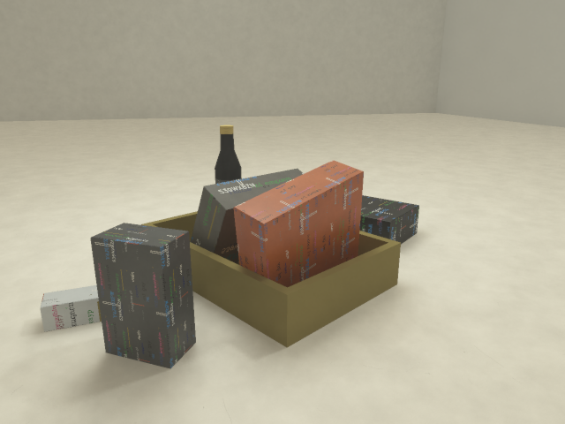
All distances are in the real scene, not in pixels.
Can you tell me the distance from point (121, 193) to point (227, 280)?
807 mm

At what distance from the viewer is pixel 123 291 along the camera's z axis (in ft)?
1.665

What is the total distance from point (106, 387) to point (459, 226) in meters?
0.828

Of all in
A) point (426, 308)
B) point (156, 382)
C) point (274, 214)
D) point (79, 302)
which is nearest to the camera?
point (156, 382)

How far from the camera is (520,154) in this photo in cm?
204.0

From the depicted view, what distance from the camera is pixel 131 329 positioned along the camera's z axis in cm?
51.9

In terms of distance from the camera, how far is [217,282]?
646 mm

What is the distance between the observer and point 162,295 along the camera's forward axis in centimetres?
48.8

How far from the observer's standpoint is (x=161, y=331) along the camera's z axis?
0.504 metres

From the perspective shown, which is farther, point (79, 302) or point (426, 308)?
point (426, 308)

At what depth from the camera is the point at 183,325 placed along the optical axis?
0.532m

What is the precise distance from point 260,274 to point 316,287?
0.253 ft

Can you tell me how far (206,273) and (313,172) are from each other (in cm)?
22.4

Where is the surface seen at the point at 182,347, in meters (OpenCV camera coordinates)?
(-0.123, 0.166, 0.535)

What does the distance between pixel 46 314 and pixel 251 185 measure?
0.343 metres

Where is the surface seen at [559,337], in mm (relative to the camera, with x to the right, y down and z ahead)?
(370, 168, 577)

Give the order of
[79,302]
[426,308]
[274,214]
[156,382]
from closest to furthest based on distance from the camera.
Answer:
1. [156,382]
2. [274,214]
3. [79,302]
4. [426,308]

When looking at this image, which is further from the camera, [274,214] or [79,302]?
[79,302]

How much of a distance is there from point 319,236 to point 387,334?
0.163 meters

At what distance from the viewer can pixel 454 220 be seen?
1.065 metres

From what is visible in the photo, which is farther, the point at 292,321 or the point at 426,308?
the point at 426,308

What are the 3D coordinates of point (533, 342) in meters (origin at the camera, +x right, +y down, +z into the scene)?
(0.330, 0.171, 0.567)

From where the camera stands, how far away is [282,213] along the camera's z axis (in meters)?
0.555
